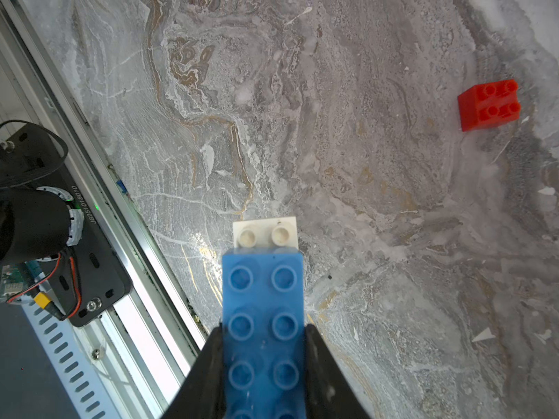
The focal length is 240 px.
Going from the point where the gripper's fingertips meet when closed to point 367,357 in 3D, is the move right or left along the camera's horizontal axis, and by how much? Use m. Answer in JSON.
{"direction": "right", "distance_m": 0.087}

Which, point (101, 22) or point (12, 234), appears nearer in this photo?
point (12, 234)

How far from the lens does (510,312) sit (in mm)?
225

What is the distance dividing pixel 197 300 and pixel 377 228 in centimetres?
18.8

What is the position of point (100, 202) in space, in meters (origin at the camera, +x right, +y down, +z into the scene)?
(-0.187, -0.007, 0.233)

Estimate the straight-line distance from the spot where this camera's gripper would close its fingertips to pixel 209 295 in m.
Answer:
0.15

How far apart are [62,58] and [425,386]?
0.48 metres

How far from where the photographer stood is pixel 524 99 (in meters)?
0.23

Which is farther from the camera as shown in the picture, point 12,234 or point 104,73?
point 104,73

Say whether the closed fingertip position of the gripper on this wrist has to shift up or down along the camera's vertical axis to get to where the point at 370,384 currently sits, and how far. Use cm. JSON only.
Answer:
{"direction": "down", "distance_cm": 10.4}

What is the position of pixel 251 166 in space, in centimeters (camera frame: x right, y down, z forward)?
(-2.9, -4.0, 23.1)

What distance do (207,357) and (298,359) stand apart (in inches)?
1.27

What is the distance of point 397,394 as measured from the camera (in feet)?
0.74

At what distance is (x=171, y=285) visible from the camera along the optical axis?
23.7 centimetres

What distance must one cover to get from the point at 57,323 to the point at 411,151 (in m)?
0.39

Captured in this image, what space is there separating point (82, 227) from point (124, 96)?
133 mm

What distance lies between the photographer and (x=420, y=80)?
0.23 m

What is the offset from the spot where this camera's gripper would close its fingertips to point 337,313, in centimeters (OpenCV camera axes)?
(5.9, 4.3, 13.3)

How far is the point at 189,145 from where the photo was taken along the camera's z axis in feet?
0.76

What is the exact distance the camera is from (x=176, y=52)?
0.23 metres

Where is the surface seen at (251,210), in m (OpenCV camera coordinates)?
(-0.029, 0.001, 0.231)

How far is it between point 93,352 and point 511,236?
1.362 feet

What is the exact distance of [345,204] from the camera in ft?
0.75

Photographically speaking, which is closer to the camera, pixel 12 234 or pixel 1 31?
pixel 12 234

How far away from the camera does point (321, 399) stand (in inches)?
2.55
